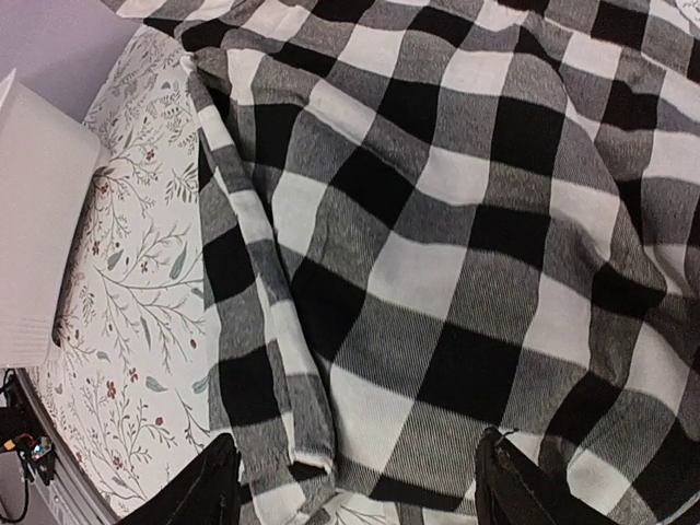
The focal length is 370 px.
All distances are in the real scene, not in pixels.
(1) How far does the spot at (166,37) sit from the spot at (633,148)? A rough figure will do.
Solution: Roughly 55 cm in a straight line.
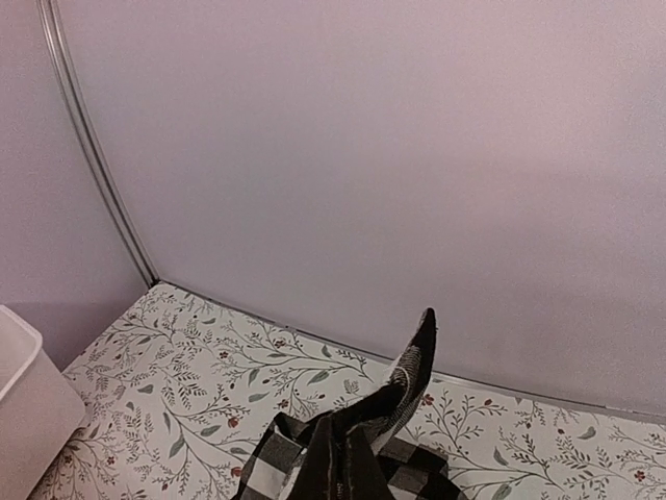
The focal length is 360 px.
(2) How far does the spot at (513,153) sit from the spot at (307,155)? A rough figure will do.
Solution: Roughly 21 cm in a straight line.
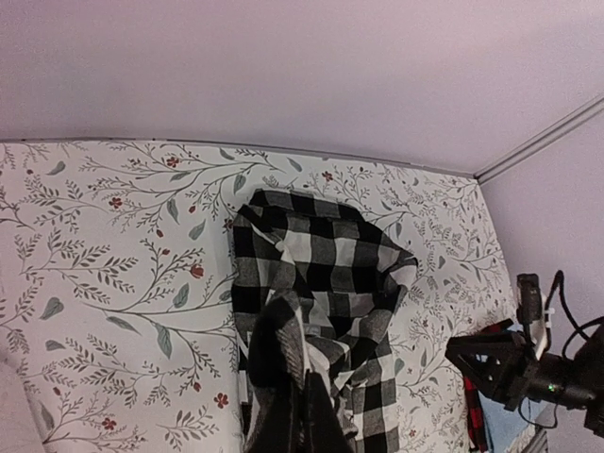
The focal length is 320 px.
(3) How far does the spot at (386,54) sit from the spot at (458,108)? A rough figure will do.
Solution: Roughly 21 cm in a straight line.
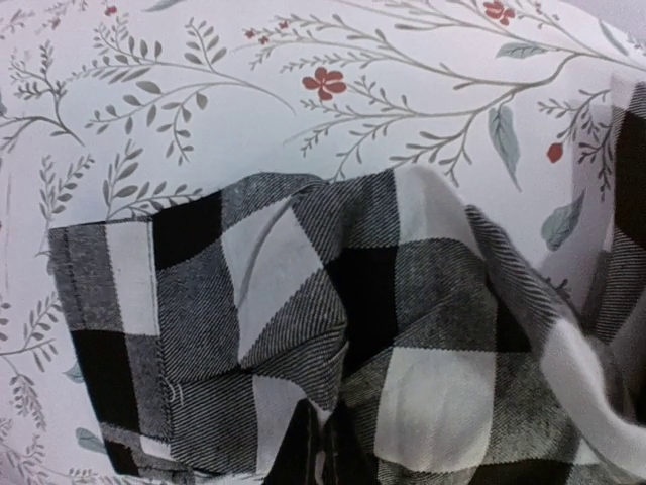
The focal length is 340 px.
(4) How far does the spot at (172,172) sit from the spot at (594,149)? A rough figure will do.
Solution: Roughly 17 cm in a straight line.
